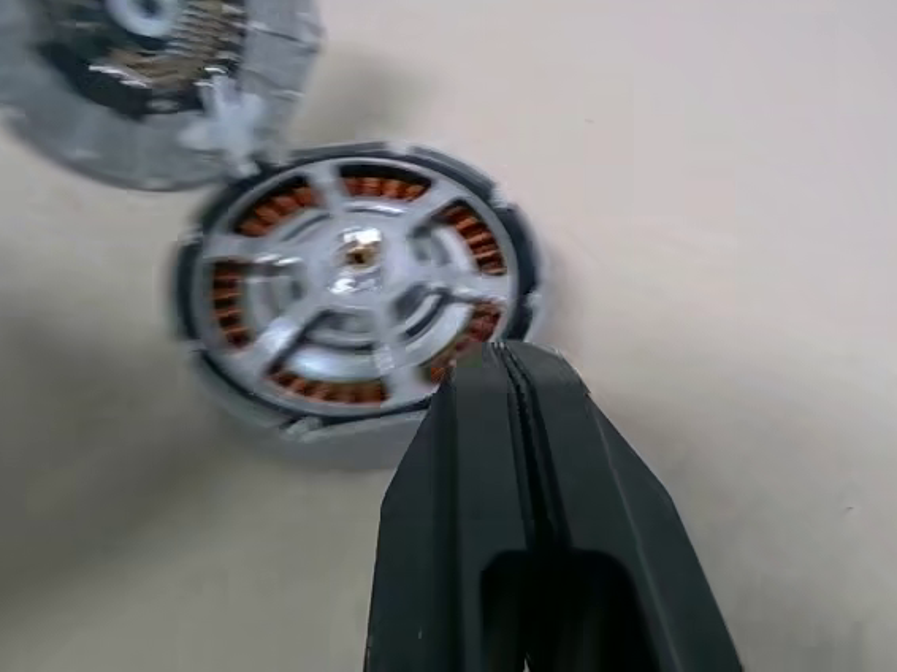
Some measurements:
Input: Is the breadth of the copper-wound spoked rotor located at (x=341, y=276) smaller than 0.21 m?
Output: Yes.
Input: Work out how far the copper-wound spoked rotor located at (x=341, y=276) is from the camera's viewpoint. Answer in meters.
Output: 0.155
